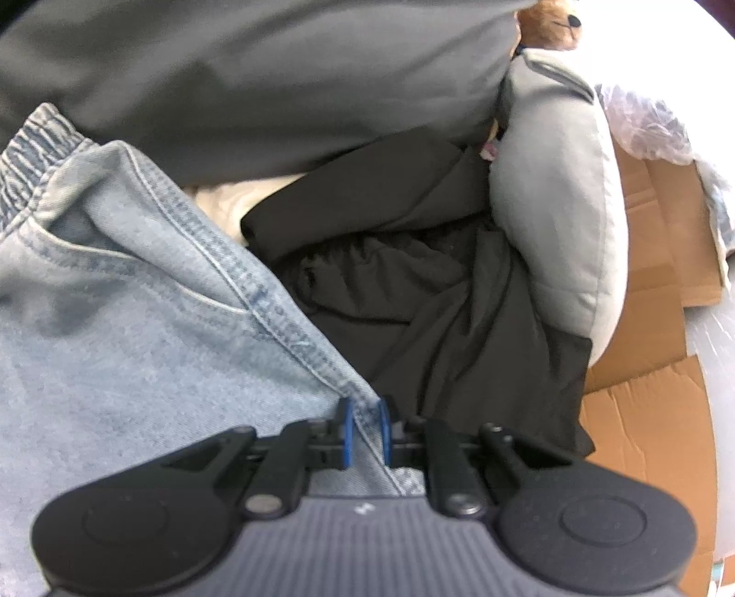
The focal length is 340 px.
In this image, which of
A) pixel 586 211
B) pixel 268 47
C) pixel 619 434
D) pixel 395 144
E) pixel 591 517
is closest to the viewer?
pixel 591 517

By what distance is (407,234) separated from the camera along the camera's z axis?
0.648ft

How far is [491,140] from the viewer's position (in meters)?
0.210

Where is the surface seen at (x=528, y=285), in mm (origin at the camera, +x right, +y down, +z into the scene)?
(101, -19, 197)

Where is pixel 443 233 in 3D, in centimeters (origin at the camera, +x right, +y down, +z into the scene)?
(4.8, -5.4, 21.2)

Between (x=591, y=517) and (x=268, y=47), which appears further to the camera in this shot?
(x=268, y=47)

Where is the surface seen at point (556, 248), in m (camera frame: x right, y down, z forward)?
(0.108, -0.039, 0.171)

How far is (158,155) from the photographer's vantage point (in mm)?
152

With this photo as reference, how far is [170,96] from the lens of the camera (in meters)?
0.130

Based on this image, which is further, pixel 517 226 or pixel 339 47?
pixel 517 226

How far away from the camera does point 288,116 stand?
161 mm

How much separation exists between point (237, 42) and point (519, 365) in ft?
0.800

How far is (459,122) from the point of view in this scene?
0.185 metres

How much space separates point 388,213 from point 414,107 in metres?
0.069

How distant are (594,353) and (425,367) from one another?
0.433 feet

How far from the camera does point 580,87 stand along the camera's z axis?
0.440ft

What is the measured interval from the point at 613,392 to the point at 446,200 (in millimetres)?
370

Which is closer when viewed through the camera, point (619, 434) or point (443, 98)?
point (443, 98)

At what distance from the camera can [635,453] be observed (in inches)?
12.20

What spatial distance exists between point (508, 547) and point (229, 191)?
21.2 centimetres

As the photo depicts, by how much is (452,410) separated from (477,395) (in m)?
0.018

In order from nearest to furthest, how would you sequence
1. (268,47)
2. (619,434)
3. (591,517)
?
(591,517)
(268,47)
(619,434)

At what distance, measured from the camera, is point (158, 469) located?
0.201 ft
